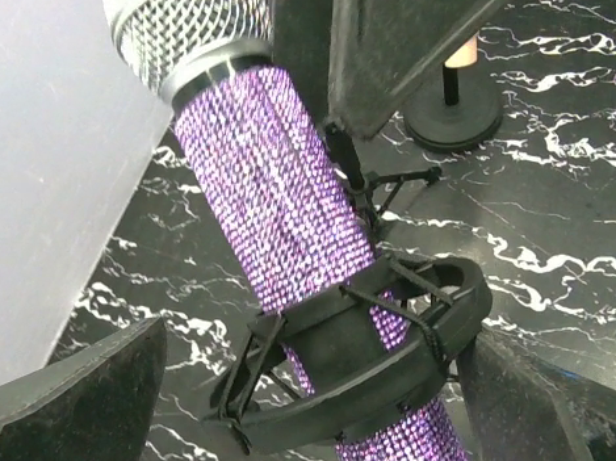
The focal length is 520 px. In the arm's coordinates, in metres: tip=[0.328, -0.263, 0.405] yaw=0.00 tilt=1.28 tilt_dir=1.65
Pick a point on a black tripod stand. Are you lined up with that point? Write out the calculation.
Black tripod stand: at (361, 184)
Going straight down, the gripper lands at: (313, 337)
Error right in the image: about -0.029 m (as if seen from straight overhead; perspective puts the point's pixel right of the landing spot)
Error up in the image: about 0.226 m
Image right, in the arm's axes = (cos(yaw), sin(yaw)) = (cos(0.00), sin(0.00)) = (1.000, 0.000)
Image up, in the arm's axes = (-sin(yaw), cos(yaw)) = (0.000, 1.000)
Move = error right * image right + error up * image up = -0.029 * (1.000, 0.000) + 0.226 * (0.000, 1.000) = (-0.029, 0.226) m
New position = tip + move = (0.328, -0.263) + (-0.029, 0.226) = (0.299, -0.037) m
Length of the move = sqrt((-0.029)^2 + 0.226^2) = 0.228 m
Lined up (within 0.02 m)? 0.228 >= 0.02, so no
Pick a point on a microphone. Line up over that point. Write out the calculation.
Microphone: at (254, 128)
Going straight down, the gripper lands at: (313, 337)
Error right in the image: about -0.013 m
Error up in the image: about 0.062 m
Image right, in the arm's axes = (cos(yaw), sin(yaw)) = (cos(0.00), sin(0.00)) = (1.000, 0.000)
Image up, in the arm's axes = (-sin(yaw), cos(yaw)) = (0.000, 1.000)
Move = error right * image right + error up * image up = -0.013 * (1.000, 0.000) + 0.062 * (0.000, 1.000) = (-0.013, 0.062) m
New position = tip + move = (0.328, -0.263) + (-0.013, 0.062) = (0.315, -0.201) m
Length of the move = sqrt((-0.013)^2 + 0.062^2) = 0.063 m
Lined up before moving (within 0.02 m)? 0.063 >= 0.02, so no
